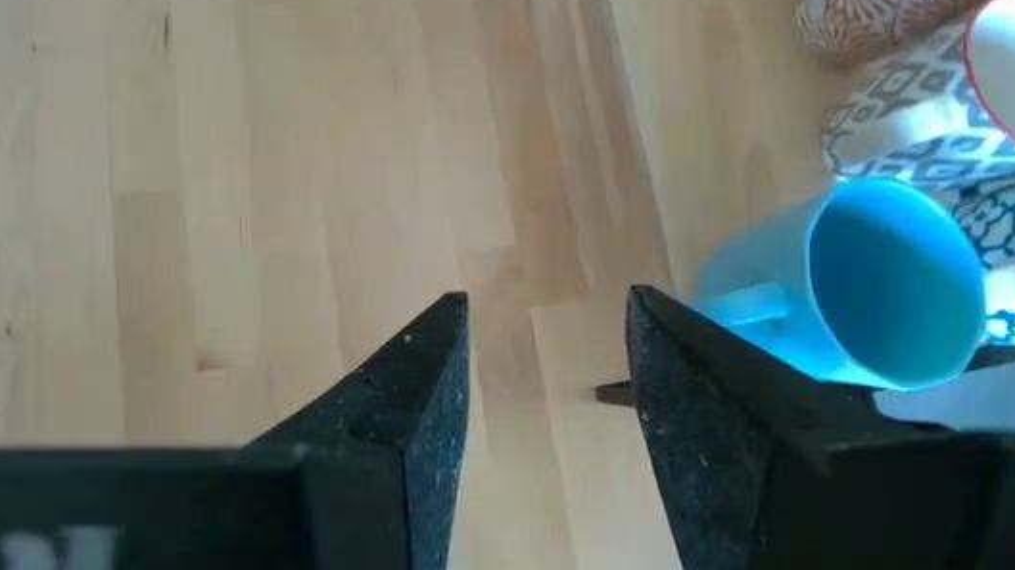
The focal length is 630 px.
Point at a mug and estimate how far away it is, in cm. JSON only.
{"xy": [971, 110], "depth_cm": 27.7}
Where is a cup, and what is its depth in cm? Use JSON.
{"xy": [843, 285], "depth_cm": 31.3}
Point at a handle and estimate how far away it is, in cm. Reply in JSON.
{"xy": [929, 119], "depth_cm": 28.6}
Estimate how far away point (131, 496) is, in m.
0.037
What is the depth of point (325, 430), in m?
0.063
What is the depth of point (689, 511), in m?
0.081
